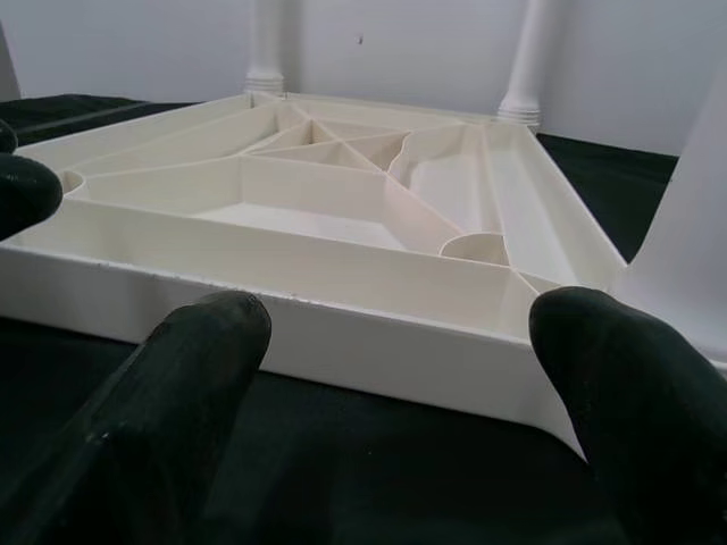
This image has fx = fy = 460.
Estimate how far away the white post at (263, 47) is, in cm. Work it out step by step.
True span ≈ 3.5 cm
Edge pixels: (250, 47), (278, 47)
Apparent span = 278 − 250 = 28 px
Depth = focal length × true span ÷ apparent span = 460 × 3.5 ÷ 28 = 57.5 cm
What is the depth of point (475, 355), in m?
0.149
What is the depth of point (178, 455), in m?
0.061
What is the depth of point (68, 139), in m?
0.269
